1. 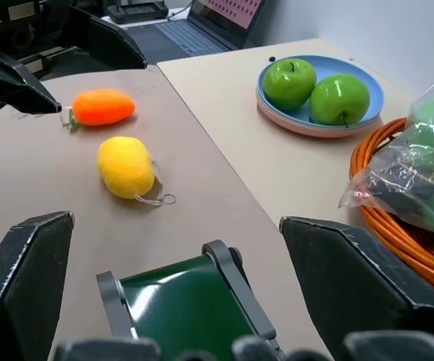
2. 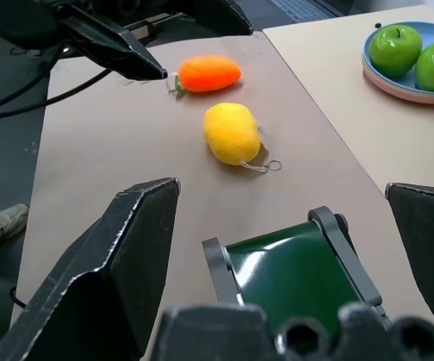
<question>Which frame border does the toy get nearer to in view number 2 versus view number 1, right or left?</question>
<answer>right</answer>
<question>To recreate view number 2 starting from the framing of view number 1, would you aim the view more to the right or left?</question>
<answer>left</answer>
